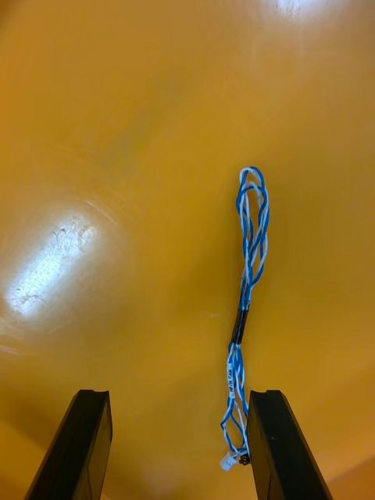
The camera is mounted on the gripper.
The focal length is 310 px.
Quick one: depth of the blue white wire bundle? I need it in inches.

Around 5.2 in.

